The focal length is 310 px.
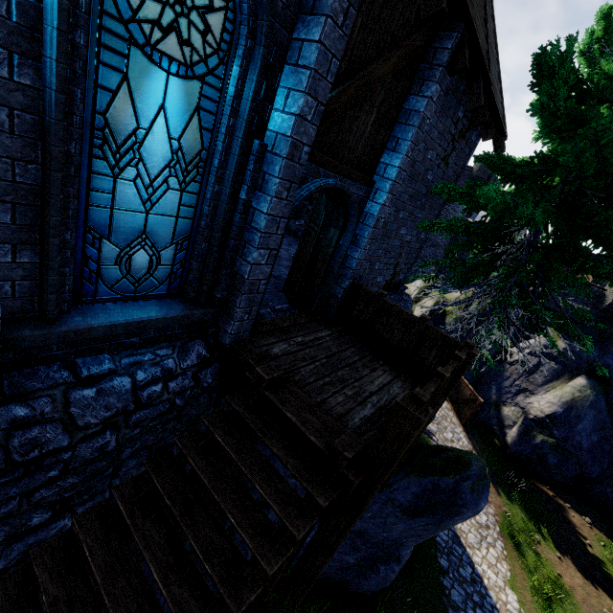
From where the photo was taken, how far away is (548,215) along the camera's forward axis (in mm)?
7105

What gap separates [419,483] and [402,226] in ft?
21.0

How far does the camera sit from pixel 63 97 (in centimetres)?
237

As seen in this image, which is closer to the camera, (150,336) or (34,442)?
(34,442)

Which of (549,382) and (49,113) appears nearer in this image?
(49,113)

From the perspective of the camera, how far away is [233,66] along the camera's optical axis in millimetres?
3316

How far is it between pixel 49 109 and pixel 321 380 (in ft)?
14.5

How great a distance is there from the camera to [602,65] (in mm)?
7484

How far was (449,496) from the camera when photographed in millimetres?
6895

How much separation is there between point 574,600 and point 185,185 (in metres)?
19.6

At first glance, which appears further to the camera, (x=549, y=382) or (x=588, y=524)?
(x=549, y=382)

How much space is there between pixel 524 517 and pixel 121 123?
20.9 meters

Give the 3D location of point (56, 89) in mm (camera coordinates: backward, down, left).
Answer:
(-2322, -1644, 1890)

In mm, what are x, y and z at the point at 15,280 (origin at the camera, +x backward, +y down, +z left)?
(-2834, -244, 2688)

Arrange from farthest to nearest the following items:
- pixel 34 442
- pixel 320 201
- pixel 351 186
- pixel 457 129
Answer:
1. pixel 457 129
2. pixel 320 201
3. pixel 351 186
4. pixel 34 442

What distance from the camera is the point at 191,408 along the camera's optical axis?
4805 mm

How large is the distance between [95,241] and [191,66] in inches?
79.4

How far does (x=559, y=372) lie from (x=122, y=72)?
1005 inches

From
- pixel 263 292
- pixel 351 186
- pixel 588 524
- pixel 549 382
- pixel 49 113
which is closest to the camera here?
pixel 49 113

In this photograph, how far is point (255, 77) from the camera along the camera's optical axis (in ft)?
11.1

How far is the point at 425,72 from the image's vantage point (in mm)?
5453

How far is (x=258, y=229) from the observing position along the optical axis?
13.8 ft

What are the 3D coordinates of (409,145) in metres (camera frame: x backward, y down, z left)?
(-5.79, -3.05, -1.94)
